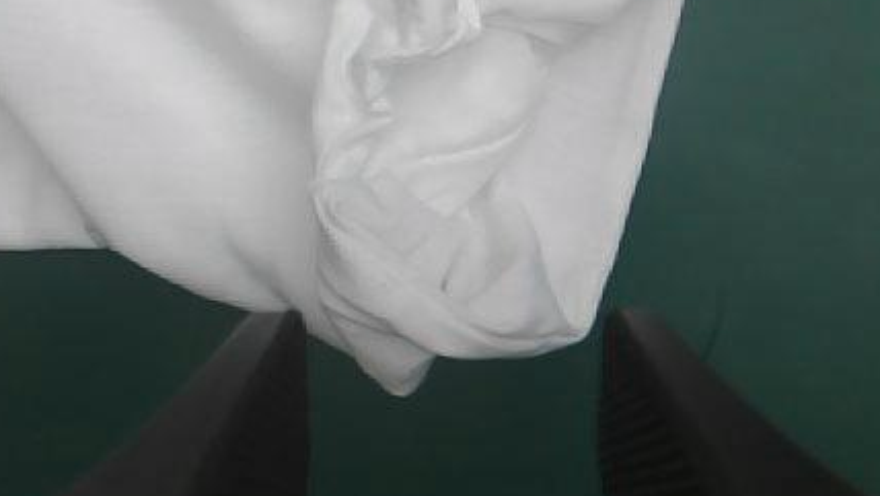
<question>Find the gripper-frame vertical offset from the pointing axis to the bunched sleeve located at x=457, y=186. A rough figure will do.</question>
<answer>Shift 0.03 meters down.</answer>
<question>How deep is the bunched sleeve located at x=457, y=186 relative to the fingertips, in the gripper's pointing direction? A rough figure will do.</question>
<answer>Something like 0.12 meters.</answer>
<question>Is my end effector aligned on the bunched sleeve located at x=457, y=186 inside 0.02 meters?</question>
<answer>No.</answer>
